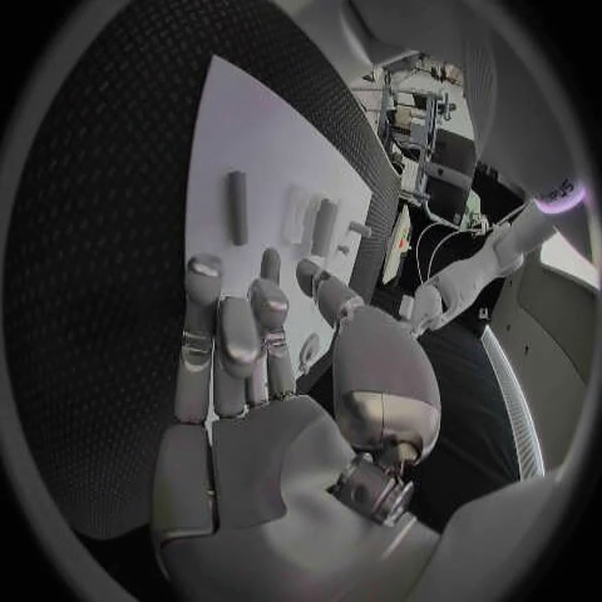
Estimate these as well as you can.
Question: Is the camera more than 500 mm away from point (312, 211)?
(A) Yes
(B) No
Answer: B

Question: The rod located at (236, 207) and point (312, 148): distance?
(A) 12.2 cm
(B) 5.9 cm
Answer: A

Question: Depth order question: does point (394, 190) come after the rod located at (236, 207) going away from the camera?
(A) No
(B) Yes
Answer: B

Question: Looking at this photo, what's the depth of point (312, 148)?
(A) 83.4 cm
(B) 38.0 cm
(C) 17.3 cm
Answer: C

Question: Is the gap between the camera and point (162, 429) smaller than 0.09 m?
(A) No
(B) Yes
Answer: A

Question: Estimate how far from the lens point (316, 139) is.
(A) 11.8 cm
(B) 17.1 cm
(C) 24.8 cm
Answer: B

